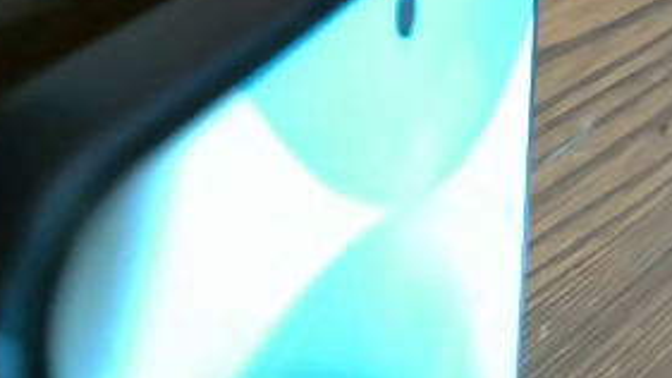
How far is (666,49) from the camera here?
0.418ft

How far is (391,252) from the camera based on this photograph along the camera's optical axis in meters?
0.069

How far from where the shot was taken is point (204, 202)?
1.97 inches

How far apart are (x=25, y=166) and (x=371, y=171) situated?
0.027 m

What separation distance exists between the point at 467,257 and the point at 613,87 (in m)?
0.053

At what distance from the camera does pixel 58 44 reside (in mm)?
62

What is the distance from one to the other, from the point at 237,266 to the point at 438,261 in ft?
0.097

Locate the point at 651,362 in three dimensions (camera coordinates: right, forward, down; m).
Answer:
(0.073, 0.174, 0.040)

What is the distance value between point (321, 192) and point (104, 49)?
19mm

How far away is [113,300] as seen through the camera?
0.045 m

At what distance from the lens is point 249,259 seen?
54 millimetres

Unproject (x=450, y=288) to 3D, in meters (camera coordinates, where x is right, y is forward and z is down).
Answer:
(0.012, 0.081, 0.010)

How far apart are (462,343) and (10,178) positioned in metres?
0.054

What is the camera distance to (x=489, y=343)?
3.63 inches

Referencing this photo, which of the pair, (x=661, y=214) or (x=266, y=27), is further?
(x=661, y=214)

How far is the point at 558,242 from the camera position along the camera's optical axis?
0.125 metres

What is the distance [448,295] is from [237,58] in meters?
0.039

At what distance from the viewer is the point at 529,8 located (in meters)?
0.082

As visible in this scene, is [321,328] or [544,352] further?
[544,352]

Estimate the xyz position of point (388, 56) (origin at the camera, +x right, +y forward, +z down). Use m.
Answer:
(0.004, 0.063, -0.010)

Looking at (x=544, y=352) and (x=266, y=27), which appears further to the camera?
(x=544, y=352)
